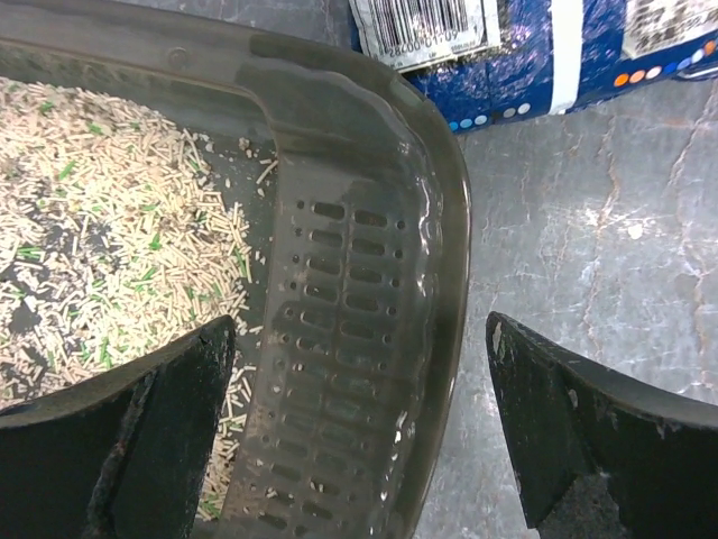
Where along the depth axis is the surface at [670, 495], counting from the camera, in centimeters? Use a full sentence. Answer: Measured from the camera, the surface at [670, 495] is 6.1 centimeters away.
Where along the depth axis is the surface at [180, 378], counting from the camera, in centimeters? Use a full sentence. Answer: Measured from the camera, the surface at [180, 378] is 10.7 centimeters away.
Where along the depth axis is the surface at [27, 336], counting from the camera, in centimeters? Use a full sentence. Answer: Measured from the camera, the surface at [27, 336] is 25.4 centimeters away.
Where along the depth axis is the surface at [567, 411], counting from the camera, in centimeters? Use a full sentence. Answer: Measured from the camera, the surface at [567, 411] is 9.0 centimeters away.
